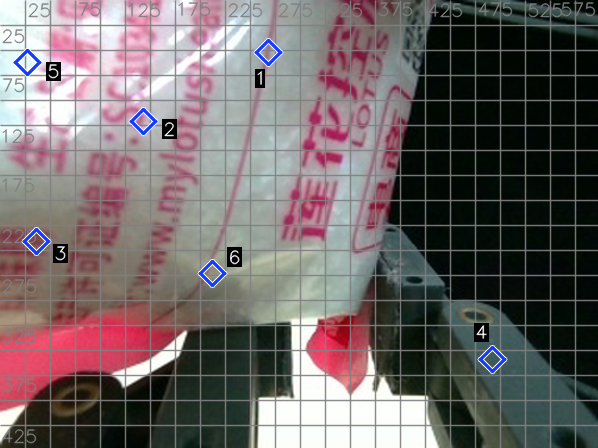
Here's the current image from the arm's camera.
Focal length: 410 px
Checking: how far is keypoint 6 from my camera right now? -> About 62 mm.
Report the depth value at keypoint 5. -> About 46 mm.
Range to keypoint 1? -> About 51 mm.
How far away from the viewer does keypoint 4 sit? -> About 61 mm.
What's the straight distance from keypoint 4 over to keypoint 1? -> About 54 mm.
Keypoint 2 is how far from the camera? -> About 49 mm.
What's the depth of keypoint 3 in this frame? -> About 51 mm.
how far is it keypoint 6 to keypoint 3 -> About 24 mm.
